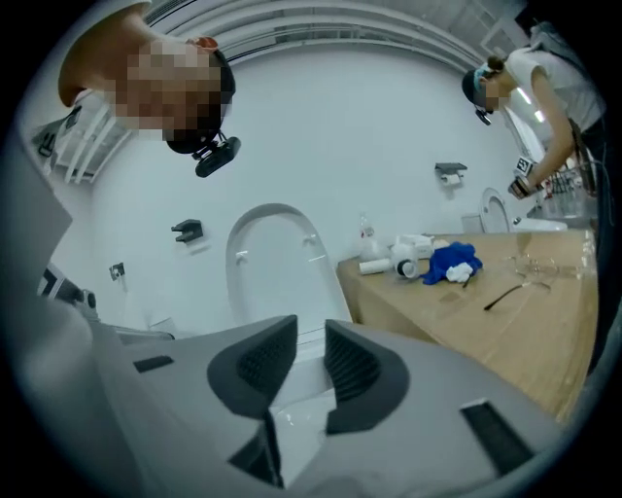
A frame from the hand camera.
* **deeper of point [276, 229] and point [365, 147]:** point [365, 147]
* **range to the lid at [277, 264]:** 51.1 cm
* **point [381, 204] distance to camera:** 74.7 cm
